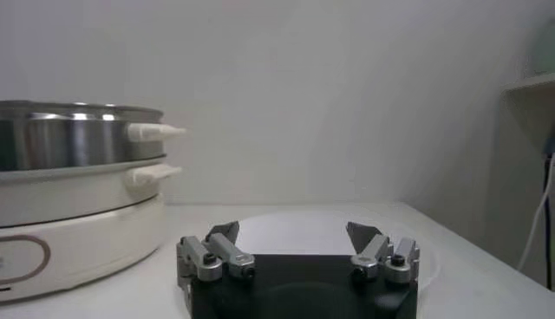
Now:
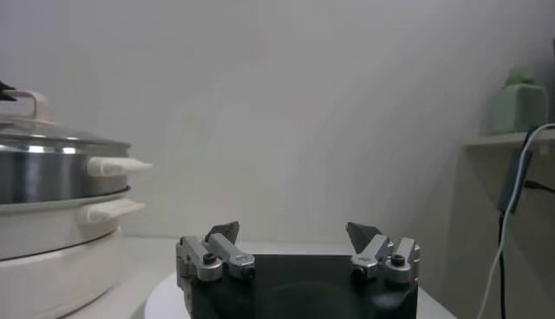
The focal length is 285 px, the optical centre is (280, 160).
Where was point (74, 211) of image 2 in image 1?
[120, 174]
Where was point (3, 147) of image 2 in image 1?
[52, 116]
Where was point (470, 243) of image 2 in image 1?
[511, 192]
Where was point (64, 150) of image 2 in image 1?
[104, 117]
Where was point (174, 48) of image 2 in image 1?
[191, 16]
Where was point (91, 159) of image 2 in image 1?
[130, 125]
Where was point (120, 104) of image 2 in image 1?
[146, 79]
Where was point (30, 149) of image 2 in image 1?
[76, 117]
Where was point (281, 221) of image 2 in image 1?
[312, 182]
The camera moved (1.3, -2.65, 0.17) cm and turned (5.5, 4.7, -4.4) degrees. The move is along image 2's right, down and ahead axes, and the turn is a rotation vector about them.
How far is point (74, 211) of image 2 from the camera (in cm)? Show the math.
In image 1: (120, 174)
Lens distortion: small
Without the rotation = (120, 174) rotated by (-5.5, -4.7, 4.4) degrees = (85, 189)
Parallax in y = 189 - 211 = -22 px
Pixels from centre = 189 - 160 = 29 px
Depth = (focal length · move down - pixels from centre · move ahead) / parallax = (285 · (-2.65) - 29 · 0.17) / (-22) = (-755.25 - 4.93) / (-22) = -760.18 / (-22) = 34.6 cm
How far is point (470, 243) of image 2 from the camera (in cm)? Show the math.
In image 1: (511, 192)
Lens distortion: small
Without the rotation = (511, 192) rotated by (-5.5, -4.7, 4.4) degrees = (474, 233)
Parallax in y = 233 - 243 = -10 px
Pixels from centre = 233 - 160 = 73 px
Depth = (focal length · move down - pixels from centre · move ahead) / parallax = (285 · (-2.65) - 73 · 0.17) / (-10) = (-755.25 - 12.41) / (-10) = -767.66 / (-10) = 76.8 cm
